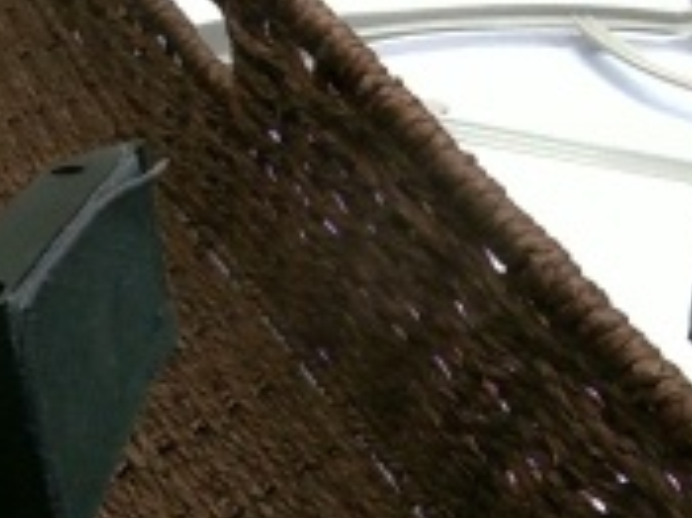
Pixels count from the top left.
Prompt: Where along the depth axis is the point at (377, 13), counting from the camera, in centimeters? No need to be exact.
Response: 34

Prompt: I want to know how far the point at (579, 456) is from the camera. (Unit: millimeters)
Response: 143

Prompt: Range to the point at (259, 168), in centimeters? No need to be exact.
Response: 22

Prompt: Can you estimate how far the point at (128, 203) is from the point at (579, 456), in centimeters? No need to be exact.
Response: 9

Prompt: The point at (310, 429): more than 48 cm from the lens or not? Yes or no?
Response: No

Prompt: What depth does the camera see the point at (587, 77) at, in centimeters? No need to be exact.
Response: 33

